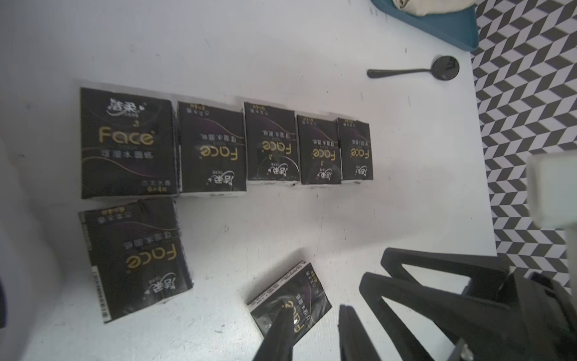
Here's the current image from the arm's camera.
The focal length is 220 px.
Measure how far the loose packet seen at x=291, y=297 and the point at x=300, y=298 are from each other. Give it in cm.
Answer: 0.8 cm
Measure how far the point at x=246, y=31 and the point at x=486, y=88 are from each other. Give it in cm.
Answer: 55.1 cm
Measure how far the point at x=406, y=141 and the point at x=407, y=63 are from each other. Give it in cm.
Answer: 12.7 cm
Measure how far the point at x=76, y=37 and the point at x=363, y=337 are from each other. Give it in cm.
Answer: 23.5 cm
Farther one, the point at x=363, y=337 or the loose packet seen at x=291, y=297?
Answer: The loose packet seen at x=291, y=297
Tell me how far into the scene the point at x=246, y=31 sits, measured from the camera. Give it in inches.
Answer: 8.6 in
